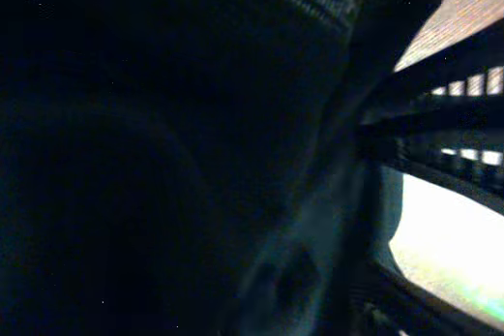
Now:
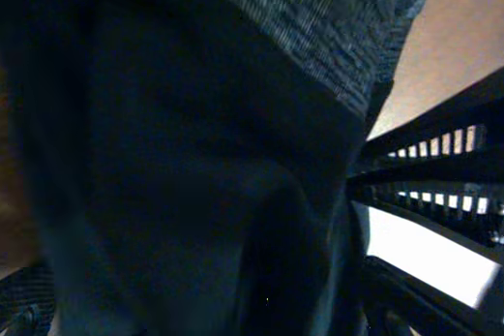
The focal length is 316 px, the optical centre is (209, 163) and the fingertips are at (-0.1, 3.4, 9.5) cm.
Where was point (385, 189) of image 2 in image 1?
[418, 143]
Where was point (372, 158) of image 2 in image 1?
[408, 96]
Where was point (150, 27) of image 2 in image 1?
out of view
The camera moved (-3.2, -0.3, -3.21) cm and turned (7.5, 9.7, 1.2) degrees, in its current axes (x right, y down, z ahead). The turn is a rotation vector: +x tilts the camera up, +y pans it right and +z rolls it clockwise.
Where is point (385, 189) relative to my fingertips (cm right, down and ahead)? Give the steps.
In image 1: (418, 143)
Lens distortion: small
Without the rotation = (418, 143) rotated by (-7.5, -9.7, -1.2) degrees = (348, 181)
Shift in x = 348 - 385 = -37 px
Pixels from centre = 348 - 209 = 139 px
Depth = (focal length * move right - pixels from centre * move ahead) / shift = (316 * (-3.2) - 139 * (-3.21)) / (-37) = (-1011.2 - (-446.19)) / (-37) = -565.01 / (-37) = 15.3 cm
Right of the camera = (x - centre x) * depth / focal length = (385 - 209) * 15.3 / 316 = 8.5 cm
Down from the camera = (y - centre y) * depth / focal length = (189 - 163) * 15.3 / 316 = 1.3 cm
Offset = (right, down, depth) - fingertips = (8.5, 1.3, 15.3) - (-0.1, 3.4, 9.5) = (8.6, -2.1, 5.8) cm
Would the fingertips close on that exact spot? no
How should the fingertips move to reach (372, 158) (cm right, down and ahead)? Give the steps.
In image 1: (408, 96)
Lens distortion: small
Without the rotation = (408, 96) rotated by (-7.5, -9.7, -1.2) degrees = (336, 139)
Shift in x = 336 - 372 = -36 px
Pixels from centre = 336 - 209 = 127 px
Depth = (focal length * move right - pixels from centre * move ahead) / shift = (316 * (-3.2) - 127 * (-3.21)) / (-36) = (-1011.2 - (-407.67)) / (-36) = -603.53 / (-36) = 16.8 cm
Right of the camera ≈ 8.9 cm
Down from the camera ≈ -0.3 cm
Offset = (right, down, depth) - fingertips = (8.9, -0.3, 16.8) - (-0.1, 3.4, 9.5) = (9.0, -3.7, 7.3) cm
Would the fingertips close on that exact spot? no
